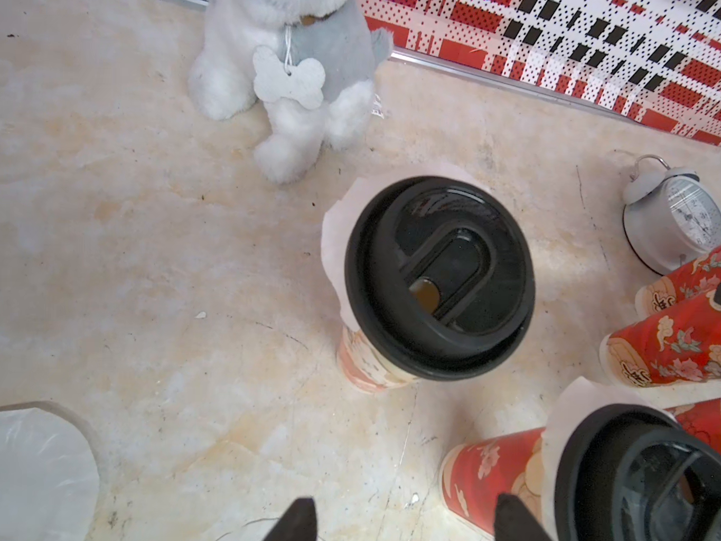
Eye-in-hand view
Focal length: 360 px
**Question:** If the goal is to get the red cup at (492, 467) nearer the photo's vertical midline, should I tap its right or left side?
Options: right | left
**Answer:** right

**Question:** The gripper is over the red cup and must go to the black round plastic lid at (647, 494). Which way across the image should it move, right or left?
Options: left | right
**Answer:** right

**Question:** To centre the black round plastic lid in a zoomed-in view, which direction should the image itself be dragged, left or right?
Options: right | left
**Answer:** left

